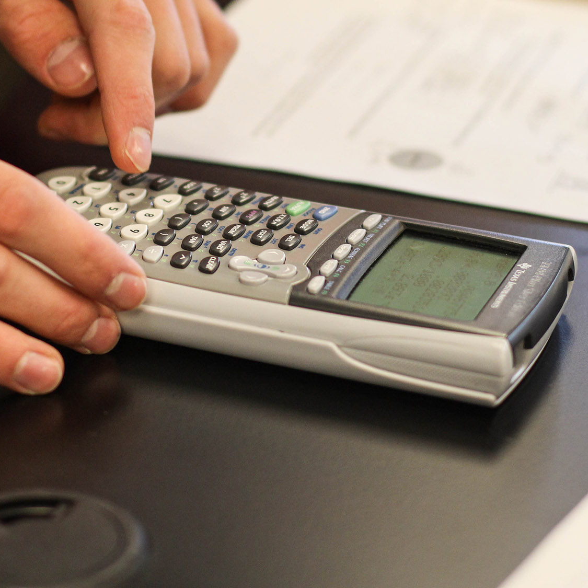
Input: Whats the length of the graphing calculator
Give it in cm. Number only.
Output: 17.3
